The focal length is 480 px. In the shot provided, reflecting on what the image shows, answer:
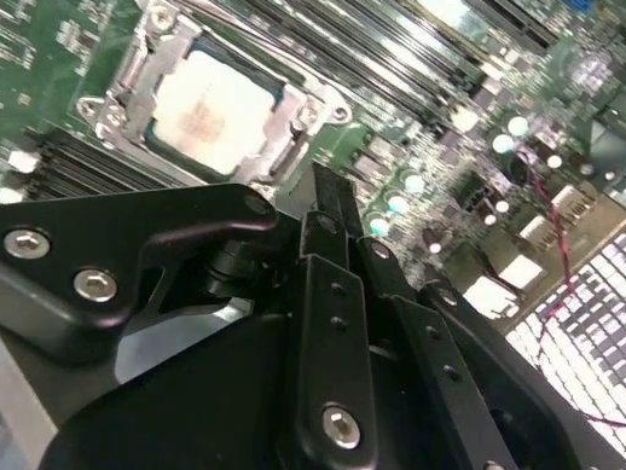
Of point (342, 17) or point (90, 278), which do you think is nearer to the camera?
point (90, 278)

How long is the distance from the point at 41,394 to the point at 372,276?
0.236 ft

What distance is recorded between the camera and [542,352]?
0.685 feet

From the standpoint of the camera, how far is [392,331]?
9.9 cm

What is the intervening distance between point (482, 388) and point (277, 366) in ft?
0.164

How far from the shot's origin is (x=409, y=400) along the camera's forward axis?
8.5 cm

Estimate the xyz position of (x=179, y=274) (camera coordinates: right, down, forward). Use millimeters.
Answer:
(-29, 9, 104)

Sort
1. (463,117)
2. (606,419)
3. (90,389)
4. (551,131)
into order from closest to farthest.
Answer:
(90,389), (606,419), (463,117), (551,131)

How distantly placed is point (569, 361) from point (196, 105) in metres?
0.184

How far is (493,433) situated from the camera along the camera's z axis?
0.254 feet

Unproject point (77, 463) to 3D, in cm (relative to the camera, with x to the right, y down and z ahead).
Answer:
(-2.6, 2.5, 5.1)

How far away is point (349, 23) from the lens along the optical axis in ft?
0.618

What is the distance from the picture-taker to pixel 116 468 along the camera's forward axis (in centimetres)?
5.3

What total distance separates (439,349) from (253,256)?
1.74 inches

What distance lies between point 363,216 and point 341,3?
0.098 metres

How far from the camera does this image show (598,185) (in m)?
0.219

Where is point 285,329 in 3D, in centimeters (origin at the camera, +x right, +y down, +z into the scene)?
(-0.5, 1.7, 8.5)

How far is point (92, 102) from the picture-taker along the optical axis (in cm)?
20.1

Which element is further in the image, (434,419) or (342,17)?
(342,17)

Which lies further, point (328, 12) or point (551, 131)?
point (551, 131)

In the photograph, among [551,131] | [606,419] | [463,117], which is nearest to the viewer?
[606,419]

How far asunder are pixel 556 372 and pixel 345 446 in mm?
169

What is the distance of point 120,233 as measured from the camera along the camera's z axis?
80mm
